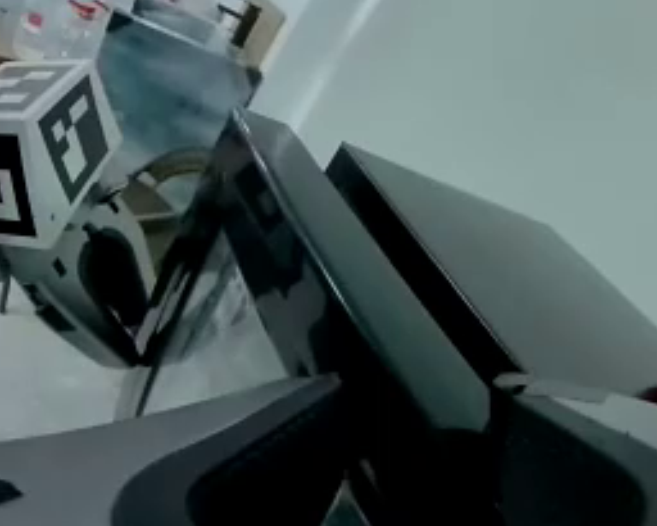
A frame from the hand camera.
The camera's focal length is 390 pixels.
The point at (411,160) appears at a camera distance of 917 mm.
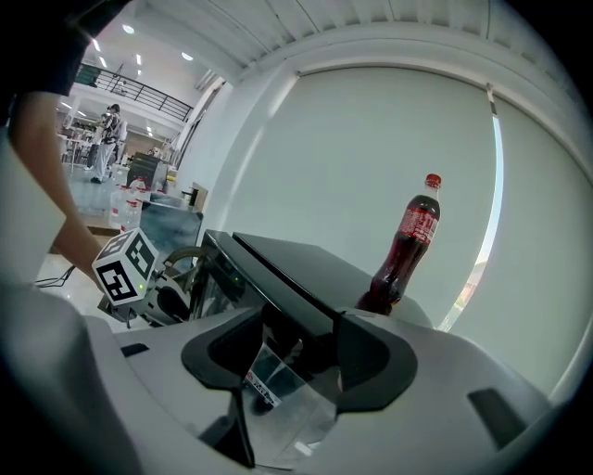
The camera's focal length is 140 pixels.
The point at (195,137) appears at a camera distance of 1824 mm.
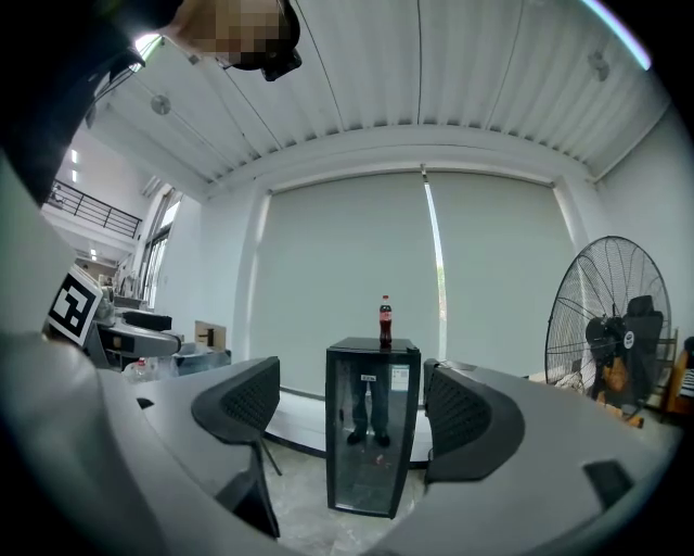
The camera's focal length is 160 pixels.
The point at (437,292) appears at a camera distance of 1123 mm.
